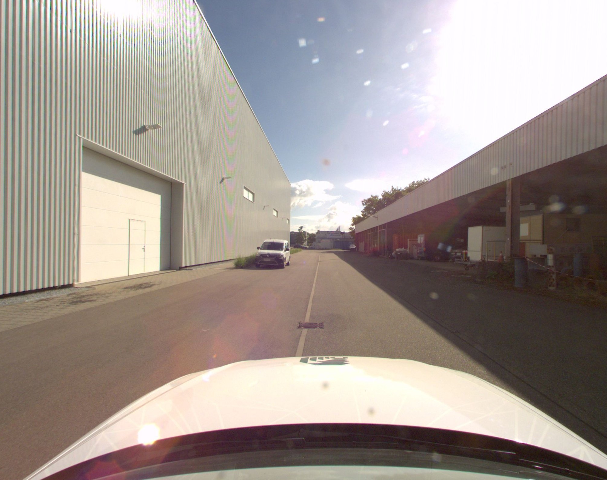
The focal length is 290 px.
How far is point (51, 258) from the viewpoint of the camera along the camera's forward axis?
26.8 feet

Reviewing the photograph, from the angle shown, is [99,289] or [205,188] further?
[205,188]

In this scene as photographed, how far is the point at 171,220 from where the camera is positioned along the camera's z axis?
15491mm

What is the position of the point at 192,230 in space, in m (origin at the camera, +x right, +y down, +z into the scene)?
(-6.06, -0.50, 16.56)

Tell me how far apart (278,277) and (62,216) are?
7894 mm

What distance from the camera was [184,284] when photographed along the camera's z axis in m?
10.6

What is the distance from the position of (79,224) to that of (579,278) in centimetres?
1469

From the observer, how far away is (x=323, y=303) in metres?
7.88

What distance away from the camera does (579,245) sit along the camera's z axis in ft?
30.5

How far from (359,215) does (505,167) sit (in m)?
64.0

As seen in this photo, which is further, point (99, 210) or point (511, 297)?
point (99, 210)

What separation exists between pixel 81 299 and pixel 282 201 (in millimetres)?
44712

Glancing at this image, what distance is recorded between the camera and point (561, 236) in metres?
11.6

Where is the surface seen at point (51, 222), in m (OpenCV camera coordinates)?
(-6.61, -0.45, 8.16)

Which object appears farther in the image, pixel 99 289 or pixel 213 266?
pixel 213 266

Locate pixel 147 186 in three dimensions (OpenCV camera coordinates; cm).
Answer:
(-687, -233, 1349)

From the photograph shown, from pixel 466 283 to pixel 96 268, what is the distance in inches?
516

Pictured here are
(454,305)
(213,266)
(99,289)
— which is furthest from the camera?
(213,266)

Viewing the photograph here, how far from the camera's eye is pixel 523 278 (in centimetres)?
915

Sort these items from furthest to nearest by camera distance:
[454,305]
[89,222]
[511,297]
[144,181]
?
[144,181]
[89,222]
[511,297]
[454,305]

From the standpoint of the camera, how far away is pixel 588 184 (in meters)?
16.1

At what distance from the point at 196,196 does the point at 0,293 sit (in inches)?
425

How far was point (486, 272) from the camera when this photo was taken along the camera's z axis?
10619 millimetres
